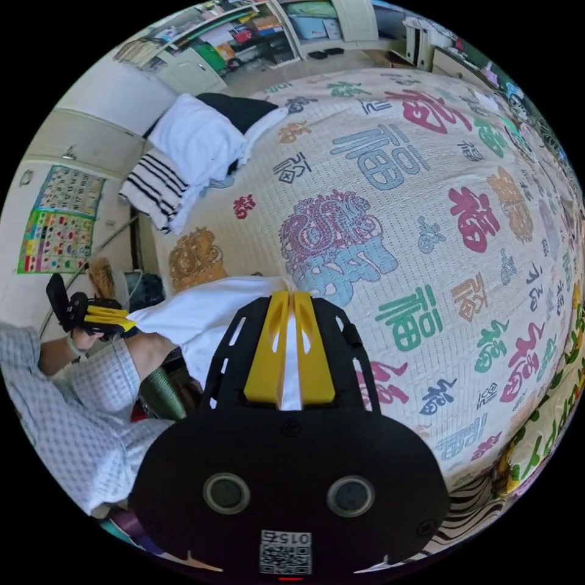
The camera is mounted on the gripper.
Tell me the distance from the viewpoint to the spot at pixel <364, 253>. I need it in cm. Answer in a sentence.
I'd say 26.2 cm.
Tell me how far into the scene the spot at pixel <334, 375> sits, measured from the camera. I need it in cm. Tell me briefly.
Roughly 6.6 cm.
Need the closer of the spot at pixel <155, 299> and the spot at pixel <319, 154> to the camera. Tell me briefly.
Looks like the spot at pixel <319, 154>.
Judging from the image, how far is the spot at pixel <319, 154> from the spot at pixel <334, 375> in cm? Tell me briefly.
About 36.6 cm.
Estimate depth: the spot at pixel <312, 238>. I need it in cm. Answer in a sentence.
Its depth is about 28.2 cm.
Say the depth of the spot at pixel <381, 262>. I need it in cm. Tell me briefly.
About 25.6 cm from the camera.
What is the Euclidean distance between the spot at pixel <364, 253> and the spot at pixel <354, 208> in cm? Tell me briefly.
Best guess: 8.2 cm.
